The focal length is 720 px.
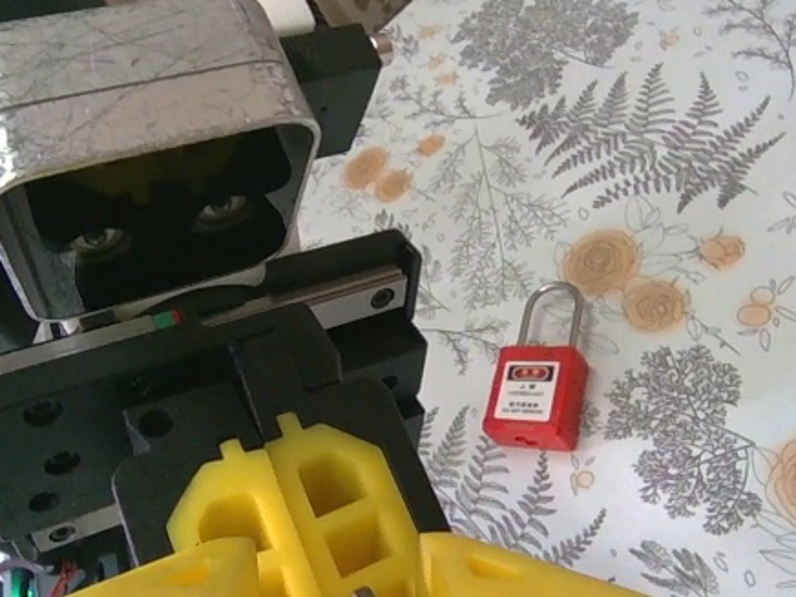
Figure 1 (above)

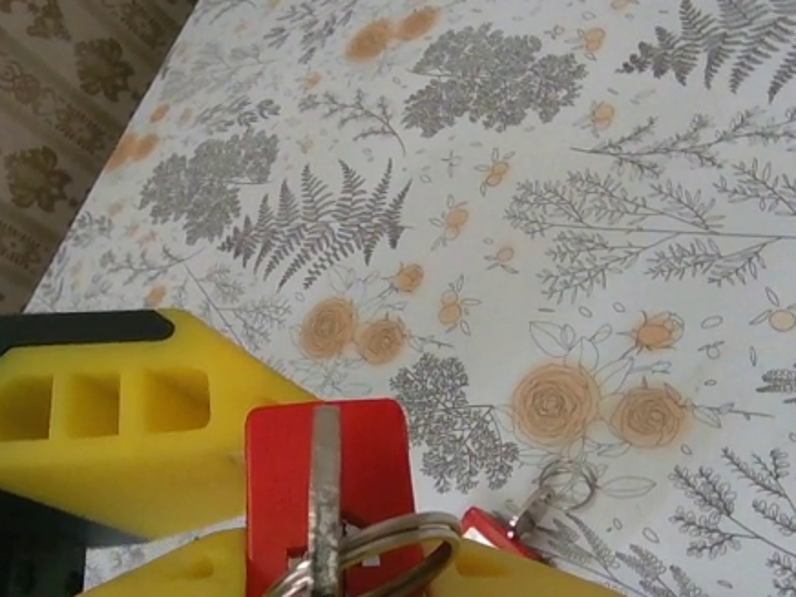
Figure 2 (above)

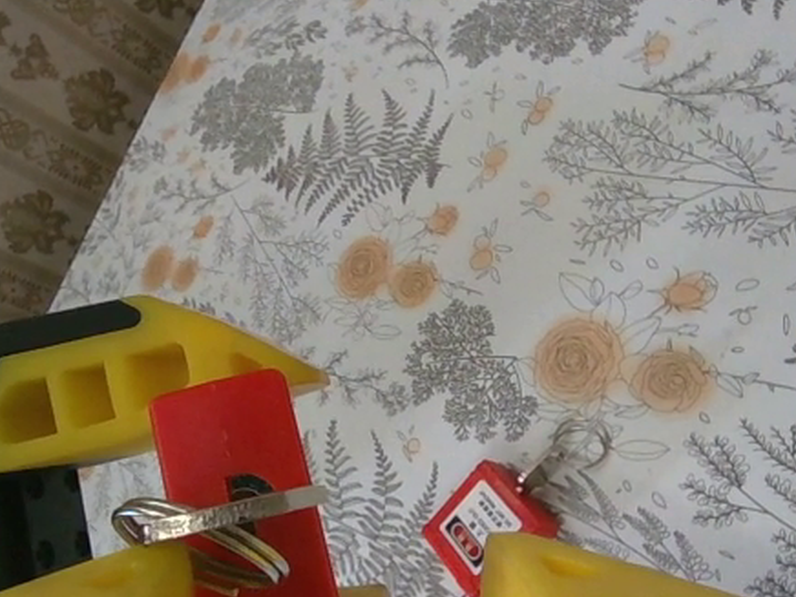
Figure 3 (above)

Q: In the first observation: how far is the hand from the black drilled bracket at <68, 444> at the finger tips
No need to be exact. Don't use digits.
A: six centimetres
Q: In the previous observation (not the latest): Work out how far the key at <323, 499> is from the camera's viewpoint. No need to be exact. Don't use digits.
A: seven centimetres
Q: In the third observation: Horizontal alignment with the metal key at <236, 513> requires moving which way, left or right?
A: left
